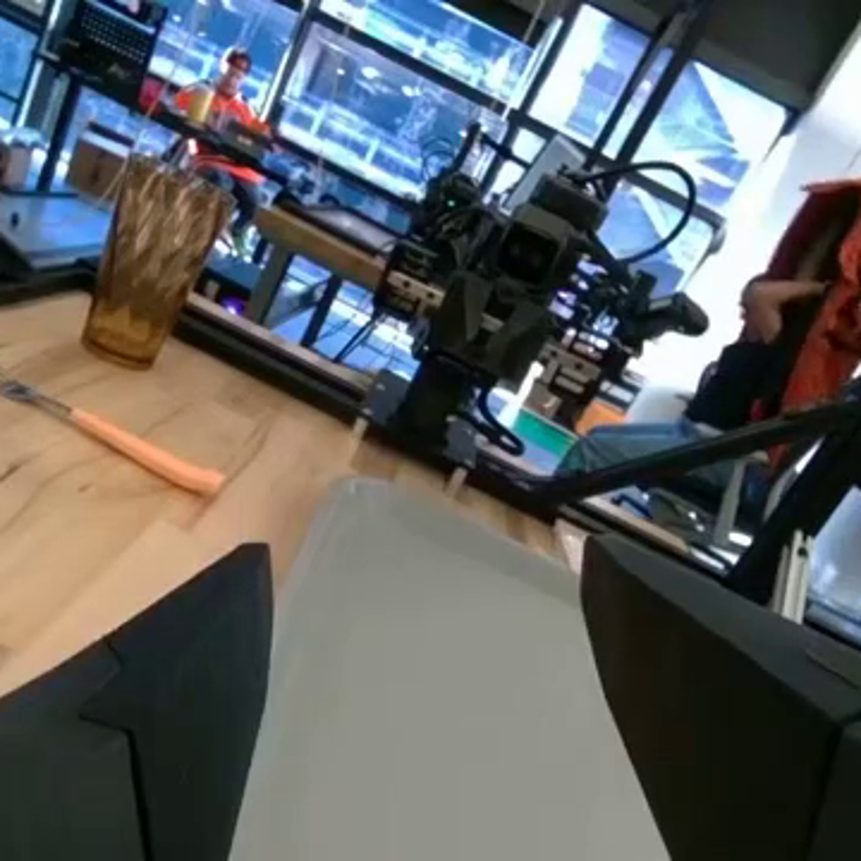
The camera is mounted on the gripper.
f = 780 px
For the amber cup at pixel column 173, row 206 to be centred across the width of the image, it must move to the right.
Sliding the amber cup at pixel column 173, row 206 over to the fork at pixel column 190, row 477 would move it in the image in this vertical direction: down.
